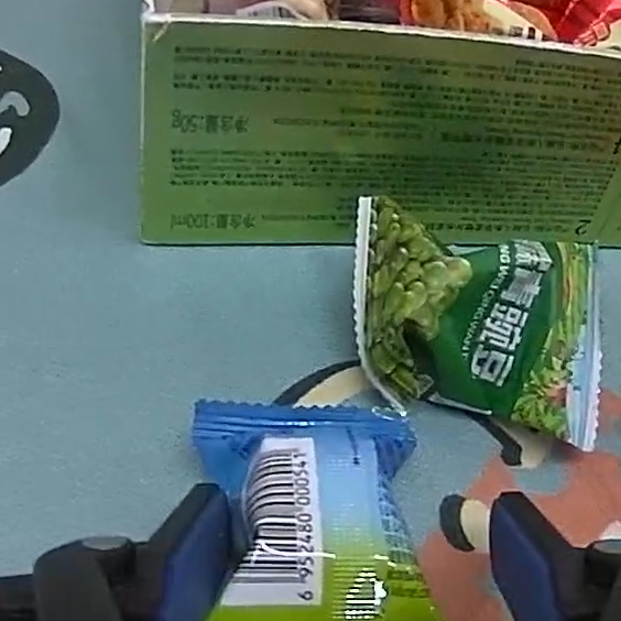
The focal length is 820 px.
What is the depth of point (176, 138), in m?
0.19
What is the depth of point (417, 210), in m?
0.22
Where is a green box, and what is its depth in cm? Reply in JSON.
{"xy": [272, 126], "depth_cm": 19.3}
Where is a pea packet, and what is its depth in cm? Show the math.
Location: (492, 329)
Endpoints: (354, 294), (599, 350)
Size in the image = sqrt((599 - 354)^2 + (350 - 294)^2) = 251 px
Physical size: about 6.0 cm
Depth = focal length * physical size / size in the image = 820 * 6.0 / 251 = 19.6 cm
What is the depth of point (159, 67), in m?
0.17
